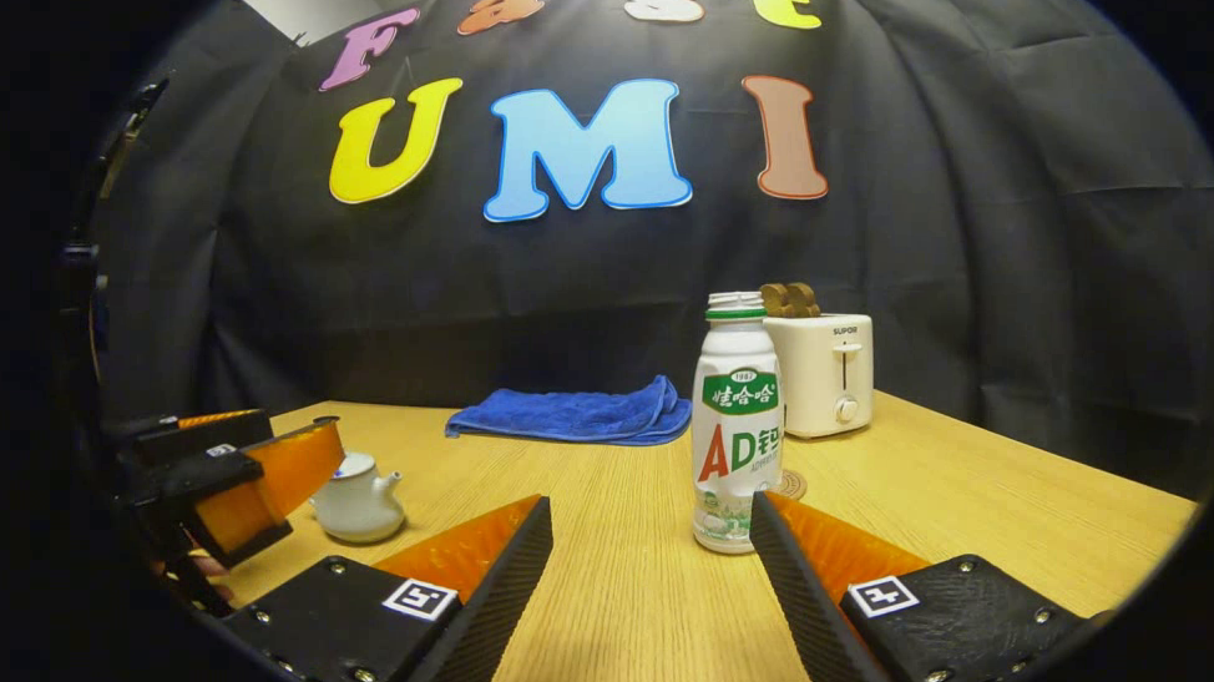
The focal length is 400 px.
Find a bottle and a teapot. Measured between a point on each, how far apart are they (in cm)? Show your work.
Bottle: at (739, 368), depth ≈ 21.7 cm
Teapot: at (357, 505), depth ≈ 20.7 cm
Difference across the image ≈ 29.3 cm
Depth difference = 21.7 - 20.7 = 1.0 cm
Total distance = √(difference across the image² + depth difference²) = √(29.3² + 1.0²) = 29.3 cm
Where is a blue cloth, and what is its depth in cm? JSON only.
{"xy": [640, 418], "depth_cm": 51.0}
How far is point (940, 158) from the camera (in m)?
0.58
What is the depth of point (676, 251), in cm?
64.2
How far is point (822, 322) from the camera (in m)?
0.43
